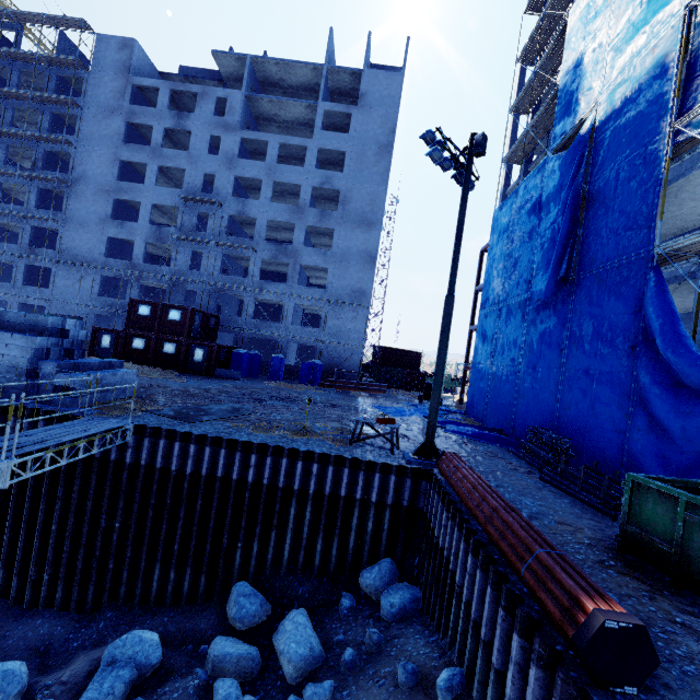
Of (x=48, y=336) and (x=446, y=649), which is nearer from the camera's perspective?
(x=446, y=649)

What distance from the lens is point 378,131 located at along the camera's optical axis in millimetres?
35500

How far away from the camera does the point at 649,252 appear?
1138 cm

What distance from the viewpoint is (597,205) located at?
47.3 feet

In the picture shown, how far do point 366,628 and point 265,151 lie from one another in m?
42.7

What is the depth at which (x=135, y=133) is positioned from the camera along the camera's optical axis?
38.1m

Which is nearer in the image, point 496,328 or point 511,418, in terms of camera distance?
point 511,418

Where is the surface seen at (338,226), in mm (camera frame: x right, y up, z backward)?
(-1161, 12437, -35375)

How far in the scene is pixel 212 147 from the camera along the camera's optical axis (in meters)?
39.3

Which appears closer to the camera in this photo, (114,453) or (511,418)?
(114,453)

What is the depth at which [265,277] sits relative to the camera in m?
43.5

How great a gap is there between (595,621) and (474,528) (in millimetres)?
3566

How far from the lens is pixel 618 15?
48.9 feet

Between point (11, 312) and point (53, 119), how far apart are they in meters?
38.4

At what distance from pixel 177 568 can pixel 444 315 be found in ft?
39.4

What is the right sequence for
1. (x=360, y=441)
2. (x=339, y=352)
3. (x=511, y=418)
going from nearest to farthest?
(x=360, y=441), (x=511, y=418), (x=339, y=352)

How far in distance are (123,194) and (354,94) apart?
27116 mm

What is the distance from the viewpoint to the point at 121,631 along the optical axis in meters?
10.4

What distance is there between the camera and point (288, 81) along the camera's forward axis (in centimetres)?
3866

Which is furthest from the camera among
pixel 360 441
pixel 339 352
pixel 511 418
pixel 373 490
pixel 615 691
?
pixel 339 352

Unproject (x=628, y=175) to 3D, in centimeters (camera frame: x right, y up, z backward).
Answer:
(1023, 641, -1287)

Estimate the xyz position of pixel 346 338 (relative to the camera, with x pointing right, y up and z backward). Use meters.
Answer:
(-0.38, 1.15, -35.09)

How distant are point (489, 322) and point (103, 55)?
154 feet
